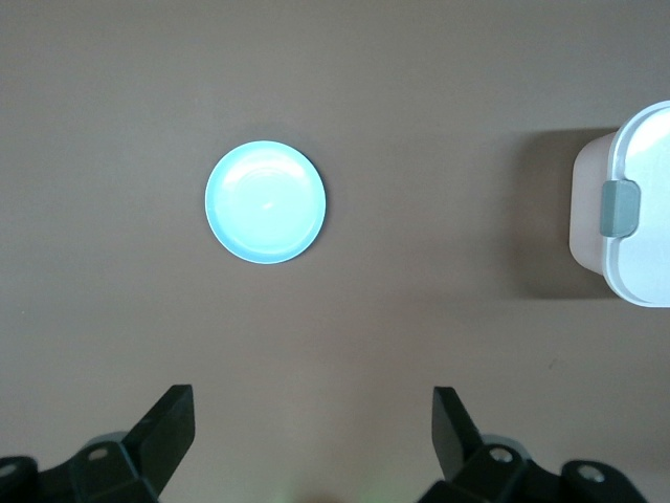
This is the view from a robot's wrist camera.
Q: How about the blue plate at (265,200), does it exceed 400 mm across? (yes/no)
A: No
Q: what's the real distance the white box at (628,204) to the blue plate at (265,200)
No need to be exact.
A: 476 mm
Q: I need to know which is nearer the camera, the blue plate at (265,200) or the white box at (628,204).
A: The white box
